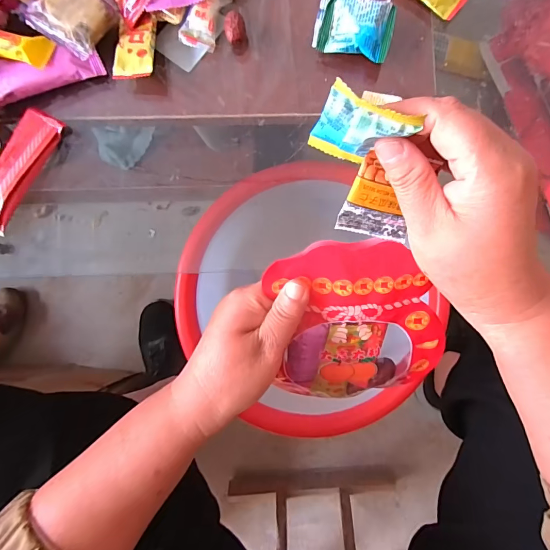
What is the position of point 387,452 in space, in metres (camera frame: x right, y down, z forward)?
(0.232, 0.353, 0.744)

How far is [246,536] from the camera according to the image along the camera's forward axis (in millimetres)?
765

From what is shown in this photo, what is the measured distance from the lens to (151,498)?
10.20 inches

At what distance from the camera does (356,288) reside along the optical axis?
256 millimetres

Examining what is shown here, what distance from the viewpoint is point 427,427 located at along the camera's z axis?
74.6cm

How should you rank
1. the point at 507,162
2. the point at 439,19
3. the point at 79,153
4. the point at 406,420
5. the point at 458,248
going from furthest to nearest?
the point at 406,420, the point at 79,153, the point at 439,19, the point at 458,248, the point at 507,162

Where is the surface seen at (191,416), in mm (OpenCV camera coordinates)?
(-52, 91, 256)

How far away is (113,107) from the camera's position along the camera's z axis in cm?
31.1

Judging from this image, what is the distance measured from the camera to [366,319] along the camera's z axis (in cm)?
27.3

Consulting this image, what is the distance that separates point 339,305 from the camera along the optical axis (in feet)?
0.88

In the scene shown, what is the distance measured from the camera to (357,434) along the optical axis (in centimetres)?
76.6

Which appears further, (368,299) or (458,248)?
(368,299)

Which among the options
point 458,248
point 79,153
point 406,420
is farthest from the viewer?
point 406,420

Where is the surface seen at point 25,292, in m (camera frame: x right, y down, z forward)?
(-0.504, 0.029, 0.821)

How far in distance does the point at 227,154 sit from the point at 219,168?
0.04 meters

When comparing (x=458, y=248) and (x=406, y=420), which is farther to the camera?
(x=406, y=420)

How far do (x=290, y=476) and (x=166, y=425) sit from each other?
1.875 feet

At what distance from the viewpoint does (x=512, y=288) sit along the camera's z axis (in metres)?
0.18

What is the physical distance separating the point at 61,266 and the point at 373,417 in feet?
2.35

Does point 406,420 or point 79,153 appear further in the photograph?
point 406,420

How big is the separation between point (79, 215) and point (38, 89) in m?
0.54

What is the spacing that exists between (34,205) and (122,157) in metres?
0.26

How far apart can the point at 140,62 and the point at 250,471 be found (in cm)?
74.7
